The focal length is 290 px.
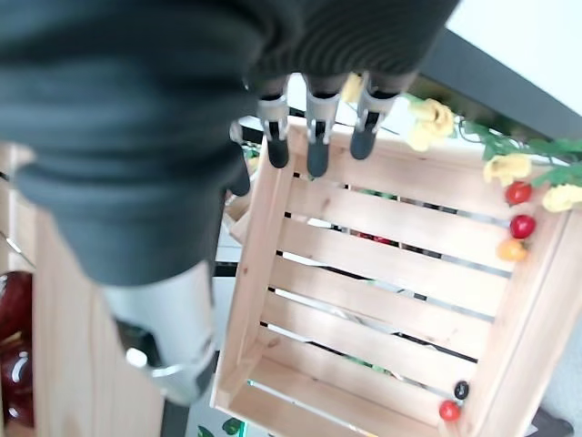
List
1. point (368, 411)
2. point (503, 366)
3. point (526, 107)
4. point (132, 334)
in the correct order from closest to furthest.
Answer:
point (132, 334) < point (526, 107) < point (503, 366) < point (368, 411)

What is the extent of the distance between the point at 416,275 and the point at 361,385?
19.4 cm

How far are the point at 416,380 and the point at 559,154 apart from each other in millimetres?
350

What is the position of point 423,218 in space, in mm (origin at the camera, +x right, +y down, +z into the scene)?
(204, -21, 405)

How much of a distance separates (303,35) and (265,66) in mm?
18

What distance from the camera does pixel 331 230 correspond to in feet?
1.446

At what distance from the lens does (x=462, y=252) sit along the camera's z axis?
396mm

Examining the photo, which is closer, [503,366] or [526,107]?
[526,107]

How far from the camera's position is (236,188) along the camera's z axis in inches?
6.11

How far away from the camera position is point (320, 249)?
17.63 inches

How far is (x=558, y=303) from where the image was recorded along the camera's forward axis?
288 mm

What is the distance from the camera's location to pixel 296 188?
0.446 m

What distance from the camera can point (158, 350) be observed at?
0.065m

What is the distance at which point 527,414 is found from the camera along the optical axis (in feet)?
0.945

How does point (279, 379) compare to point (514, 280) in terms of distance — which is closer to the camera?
point (514, 280)

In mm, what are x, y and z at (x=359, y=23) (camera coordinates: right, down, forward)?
(19, -47, 65)

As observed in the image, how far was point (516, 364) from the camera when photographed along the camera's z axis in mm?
326

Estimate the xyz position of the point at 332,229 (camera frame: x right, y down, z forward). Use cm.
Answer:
(8.4, -0.4, 44.1)

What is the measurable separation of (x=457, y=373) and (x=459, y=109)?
38.6 centimetres

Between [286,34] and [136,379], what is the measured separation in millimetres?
223

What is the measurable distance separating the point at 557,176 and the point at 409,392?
1.168 feet

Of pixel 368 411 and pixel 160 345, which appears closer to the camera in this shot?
pixel 160 345

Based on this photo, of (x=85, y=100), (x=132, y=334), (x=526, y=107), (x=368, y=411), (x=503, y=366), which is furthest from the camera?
(x=368, y=411)
